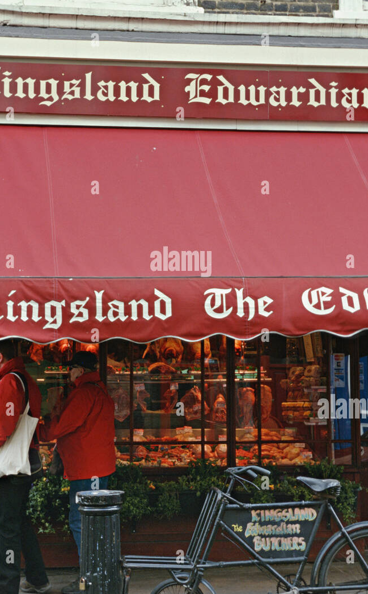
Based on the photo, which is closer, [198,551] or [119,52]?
[198,551]

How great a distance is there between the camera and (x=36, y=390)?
6.48 m

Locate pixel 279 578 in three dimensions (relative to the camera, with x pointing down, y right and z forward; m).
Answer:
(1.86, 0.63, 5.31)

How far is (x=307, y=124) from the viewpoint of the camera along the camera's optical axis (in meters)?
7.40

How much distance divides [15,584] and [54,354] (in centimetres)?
237

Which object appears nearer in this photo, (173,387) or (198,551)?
(198,551)

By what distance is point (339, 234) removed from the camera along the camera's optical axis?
6.69 m

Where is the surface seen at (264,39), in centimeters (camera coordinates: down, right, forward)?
(-239, 75, 741)

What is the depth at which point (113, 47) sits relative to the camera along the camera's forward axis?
7.23 meters

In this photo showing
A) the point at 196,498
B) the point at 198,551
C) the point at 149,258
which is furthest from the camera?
the point at 196,498

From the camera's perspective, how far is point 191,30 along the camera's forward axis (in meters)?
7.39

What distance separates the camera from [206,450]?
8049mm

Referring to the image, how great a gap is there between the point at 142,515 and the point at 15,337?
2.58m

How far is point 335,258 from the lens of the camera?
256 inches

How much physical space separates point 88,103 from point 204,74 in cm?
110

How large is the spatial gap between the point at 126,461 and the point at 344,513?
213 centimetres

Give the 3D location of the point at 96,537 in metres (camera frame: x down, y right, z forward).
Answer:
(1.51, -0.55, 5.06)

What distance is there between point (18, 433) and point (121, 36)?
12.0 ft

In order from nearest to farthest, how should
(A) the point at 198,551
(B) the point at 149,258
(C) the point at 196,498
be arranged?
(A) the point at 198,551 → (B) the point at 149,258 → (C) the point at 196,498

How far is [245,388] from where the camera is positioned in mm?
8193

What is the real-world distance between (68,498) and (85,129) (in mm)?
3333

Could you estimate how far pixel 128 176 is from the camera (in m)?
6.85
